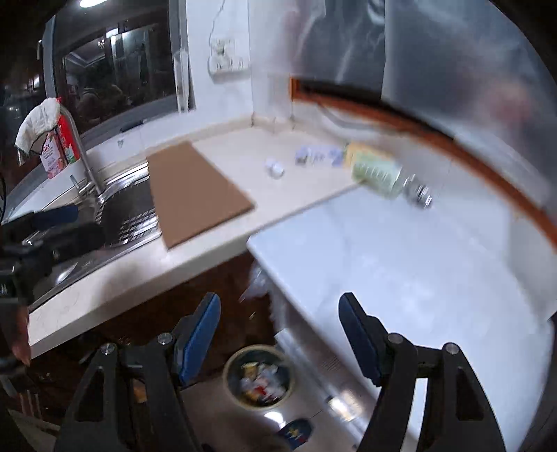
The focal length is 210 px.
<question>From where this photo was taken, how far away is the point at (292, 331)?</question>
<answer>I'd estimate 48 centimetres.</answer>
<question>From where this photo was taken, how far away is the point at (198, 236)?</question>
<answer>I'd estimate 32 centimetres.</answer>
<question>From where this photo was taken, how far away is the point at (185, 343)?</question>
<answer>I'd estimate 7 centimetres.</answer>
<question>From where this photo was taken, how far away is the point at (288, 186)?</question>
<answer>I'd estimate 41 centimetres.</answer>
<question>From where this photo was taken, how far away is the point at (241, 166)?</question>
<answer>I'd estimate 49 centimetres.</answer>
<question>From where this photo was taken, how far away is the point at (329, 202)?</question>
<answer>I'd estimate 38 centimetres.</answer>
